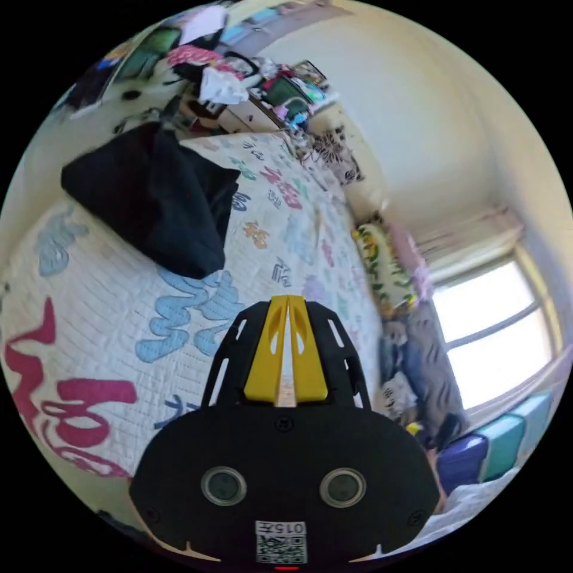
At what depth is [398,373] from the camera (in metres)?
0.81

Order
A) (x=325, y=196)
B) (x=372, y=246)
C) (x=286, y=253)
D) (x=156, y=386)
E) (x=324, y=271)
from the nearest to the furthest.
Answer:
1. (x=156, y=386)
2. (x=286, y=253)
3. (x=324, y=271)
4. (x=325, y=196)
5. (x=372, y=246)

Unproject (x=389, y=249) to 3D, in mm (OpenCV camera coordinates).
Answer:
(969, -406, 1408)

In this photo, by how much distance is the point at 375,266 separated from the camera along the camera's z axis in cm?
140.0

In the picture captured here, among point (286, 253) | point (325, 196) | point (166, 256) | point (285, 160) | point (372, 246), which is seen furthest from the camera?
point (372, 246)

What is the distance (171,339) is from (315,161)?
1565mm

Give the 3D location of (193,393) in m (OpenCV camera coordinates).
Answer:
(-0.116, 0.123, 0.163)

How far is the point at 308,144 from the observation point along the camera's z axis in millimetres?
1136

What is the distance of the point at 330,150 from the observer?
123.7 cm

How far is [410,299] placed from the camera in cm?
118.9

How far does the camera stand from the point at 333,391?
61mm

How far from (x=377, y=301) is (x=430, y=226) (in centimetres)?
171.3

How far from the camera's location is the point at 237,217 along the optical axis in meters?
0.33

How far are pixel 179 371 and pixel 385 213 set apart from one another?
250.5 cm

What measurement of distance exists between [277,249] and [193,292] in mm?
244

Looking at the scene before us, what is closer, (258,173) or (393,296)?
(258,173)

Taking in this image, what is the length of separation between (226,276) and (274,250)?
160 mm

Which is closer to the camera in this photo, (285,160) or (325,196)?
(285,160)

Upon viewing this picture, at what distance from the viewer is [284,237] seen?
0.45 metres

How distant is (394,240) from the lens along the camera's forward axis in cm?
151.0

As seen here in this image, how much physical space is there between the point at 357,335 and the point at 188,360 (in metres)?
0.67

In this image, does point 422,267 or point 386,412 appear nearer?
point 386,412

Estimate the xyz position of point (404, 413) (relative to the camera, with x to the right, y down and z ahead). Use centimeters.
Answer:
(85.9, 89.8, 85.9)
